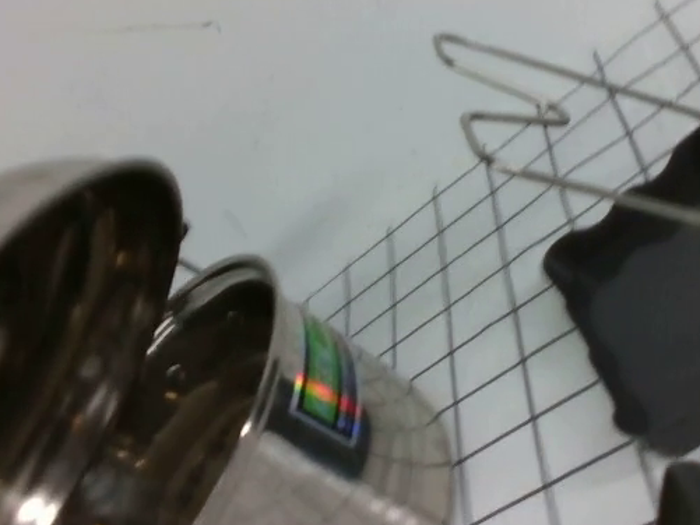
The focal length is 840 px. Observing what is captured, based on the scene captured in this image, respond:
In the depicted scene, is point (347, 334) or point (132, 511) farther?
point (347, 334)

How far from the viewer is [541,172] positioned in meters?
0.533

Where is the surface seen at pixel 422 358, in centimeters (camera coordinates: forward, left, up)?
(51.3, -4.4, -5.8)

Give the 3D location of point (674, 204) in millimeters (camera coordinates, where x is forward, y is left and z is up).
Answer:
(418, -161, 29)

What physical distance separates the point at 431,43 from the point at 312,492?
0.315 m

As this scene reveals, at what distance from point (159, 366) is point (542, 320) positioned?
0.723ft

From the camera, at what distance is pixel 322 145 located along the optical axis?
60.1 centimetres

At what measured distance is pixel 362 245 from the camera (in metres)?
0.660

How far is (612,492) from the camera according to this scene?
1.156 ft

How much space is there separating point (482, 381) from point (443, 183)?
20.3cm

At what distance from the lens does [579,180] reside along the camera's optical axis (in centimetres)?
49.7

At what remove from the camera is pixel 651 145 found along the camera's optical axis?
0.466 m

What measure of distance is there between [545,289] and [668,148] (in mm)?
99

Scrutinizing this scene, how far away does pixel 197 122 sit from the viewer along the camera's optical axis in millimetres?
583

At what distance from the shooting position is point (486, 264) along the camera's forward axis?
51.9cm

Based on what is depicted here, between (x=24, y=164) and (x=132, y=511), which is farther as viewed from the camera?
(x=24, y=164)

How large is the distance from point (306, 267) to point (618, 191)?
0.925 ft

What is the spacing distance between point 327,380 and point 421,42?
0.263 meters

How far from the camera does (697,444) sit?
1.086 feet

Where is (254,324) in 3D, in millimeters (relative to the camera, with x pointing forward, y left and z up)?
(478, 53, -35)

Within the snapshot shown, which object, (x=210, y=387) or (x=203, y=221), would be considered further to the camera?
(x=203, y=221)
